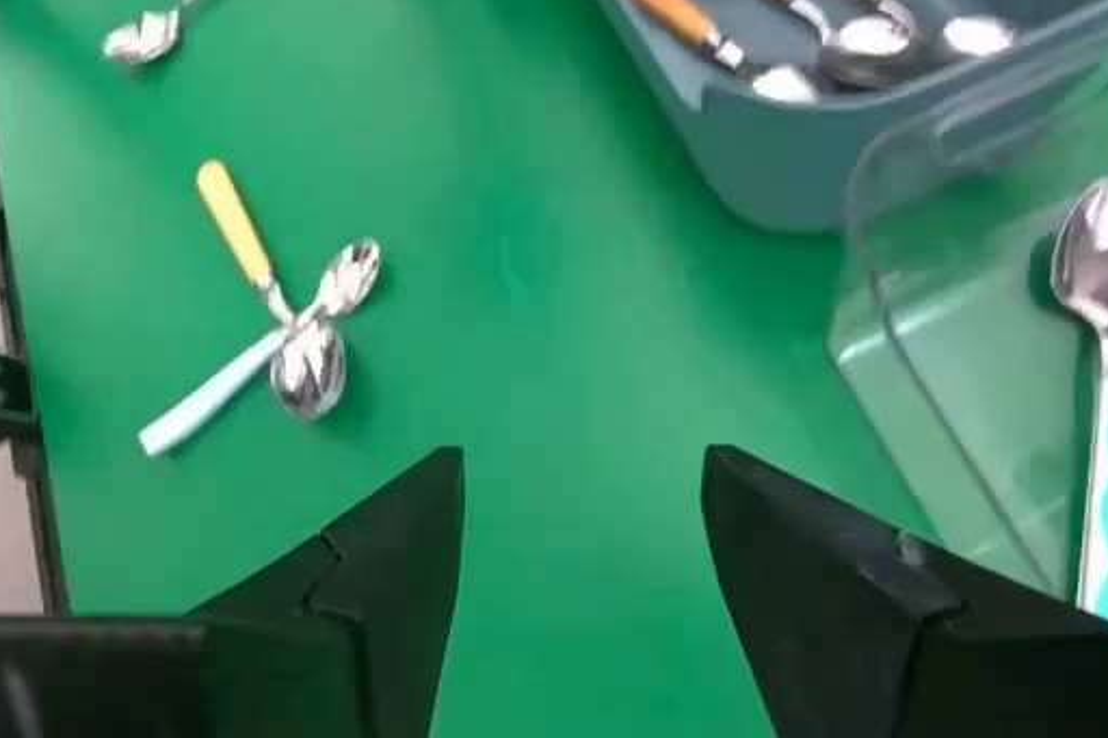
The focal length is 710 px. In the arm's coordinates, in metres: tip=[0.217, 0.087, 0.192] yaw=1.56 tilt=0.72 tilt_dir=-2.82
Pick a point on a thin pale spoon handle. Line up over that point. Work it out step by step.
Thin pale spoon handle: at (1104, 568)
Spot straight below the gripper: (668, 541)
Error right in the image ≈ 0.150 m
Error up in the image ≈ -0.011 m
Image right, in the arm's axes = (cos(yaw), sin(yaw)) = (cos(1.56), sin(1.56)) = (0.011, 1.000)
Image up, in the arm's axes = (-sin(yaw), cos(yaw)) = (-1.000, 0.011)
Move = error right × image right + error up × image up = 0.150 × (0.011, 1.000) + (-0.011) × (-1.000, 0.011) = (0.013, 0.150) m
Goal = tip + move = (0.217, 0.087) + (0.013, 0.150) = (0.230, 0.237) m
Length of the move = √(0.013² + 0.150²) = 0.151 m
Lined up to begin with (within 0.02 m)? 0.151 ≥ 0.02, so no
